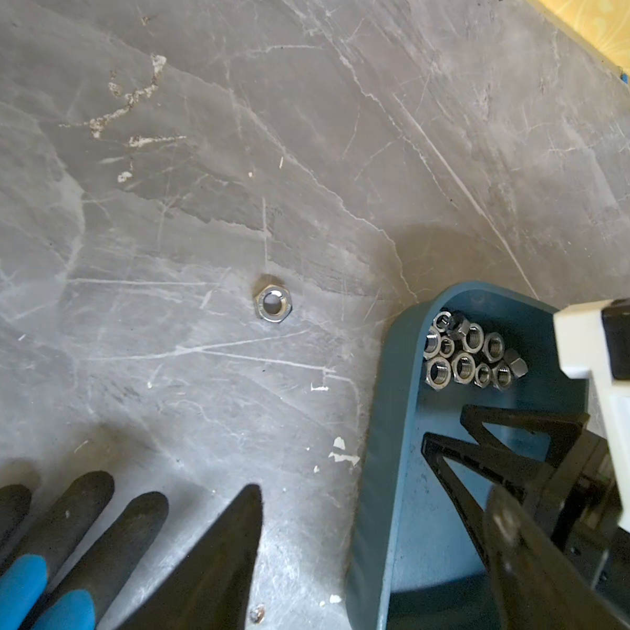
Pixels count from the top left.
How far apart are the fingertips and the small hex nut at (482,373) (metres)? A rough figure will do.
0.23
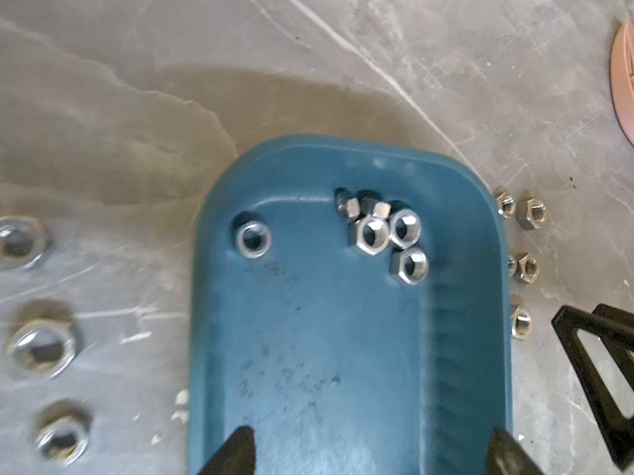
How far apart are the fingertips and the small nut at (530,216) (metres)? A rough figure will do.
0.26
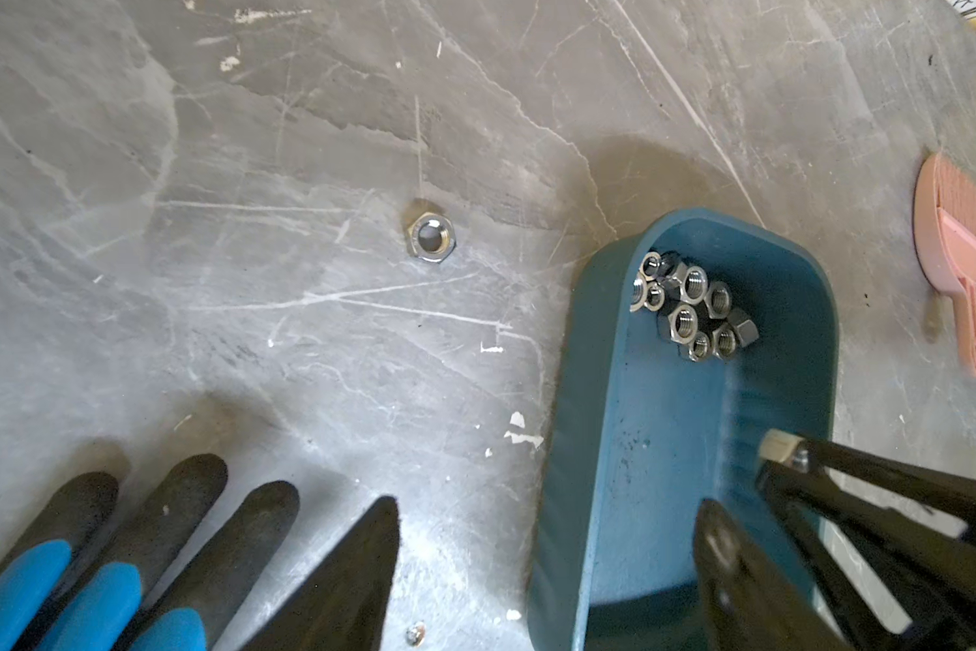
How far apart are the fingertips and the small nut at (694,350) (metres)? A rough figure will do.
0.22
